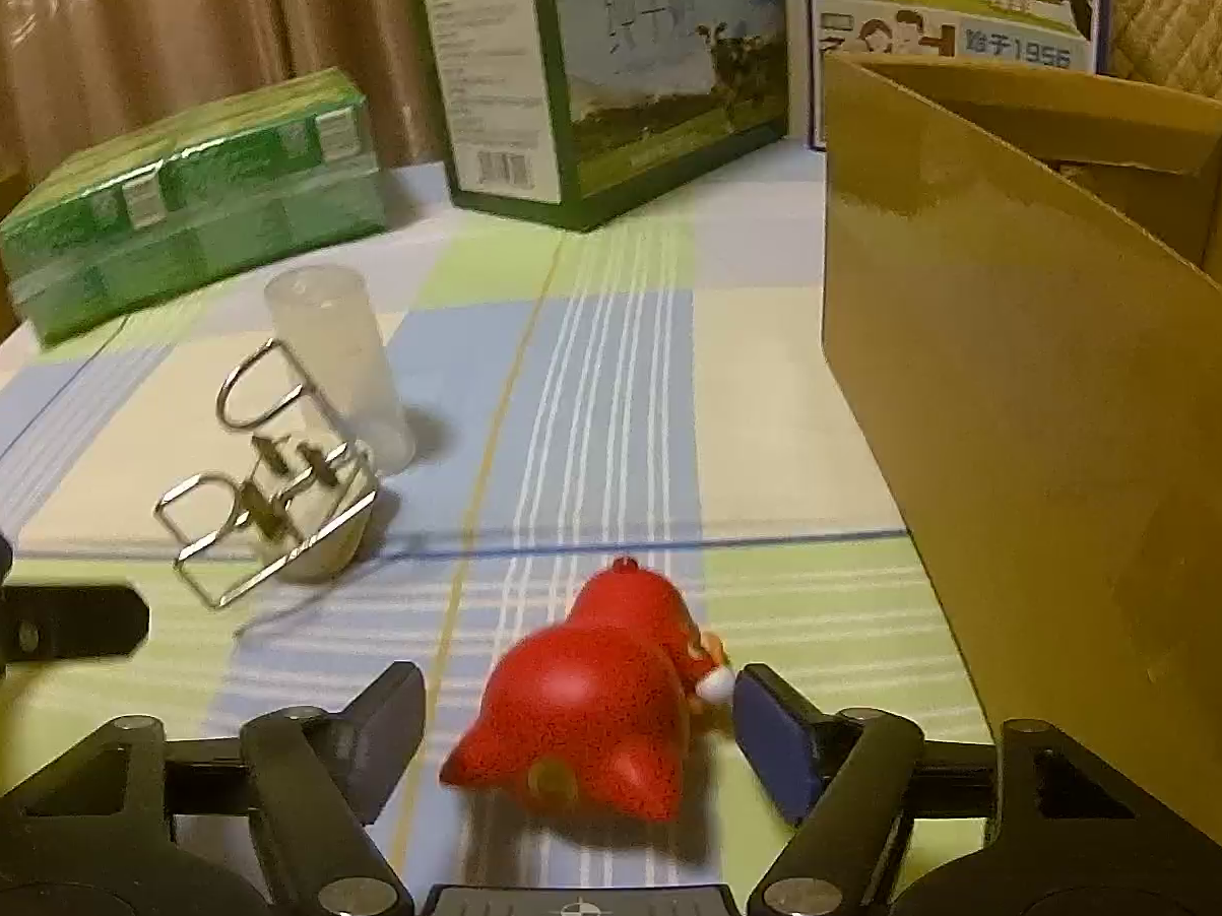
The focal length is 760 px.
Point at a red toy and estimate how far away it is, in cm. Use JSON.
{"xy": [583, 708], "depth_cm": 11.9}
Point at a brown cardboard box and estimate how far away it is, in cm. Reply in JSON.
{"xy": [1137, 456], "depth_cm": 9.9}
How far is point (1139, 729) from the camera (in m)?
0.10
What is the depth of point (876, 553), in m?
0.23
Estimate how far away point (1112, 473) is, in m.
0.11
